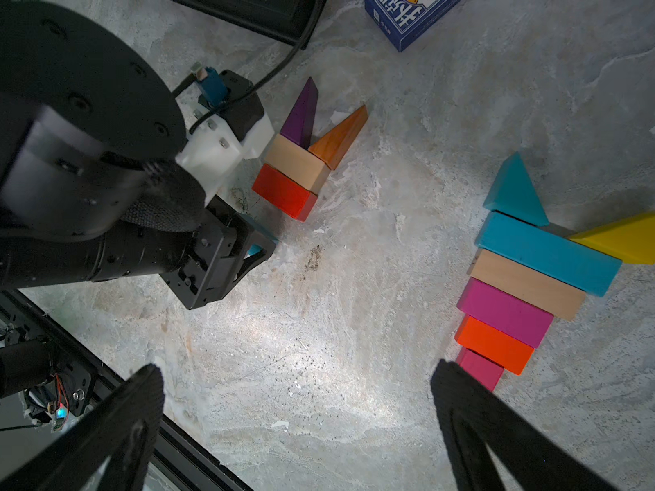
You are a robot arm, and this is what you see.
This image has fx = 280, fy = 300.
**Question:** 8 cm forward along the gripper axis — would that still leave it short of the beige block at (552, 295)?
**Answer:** Yes

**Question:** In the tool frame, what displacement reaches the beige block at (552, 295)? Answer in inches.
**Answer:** Right 8.0 in, down 1.8 in, forward 4.6 in

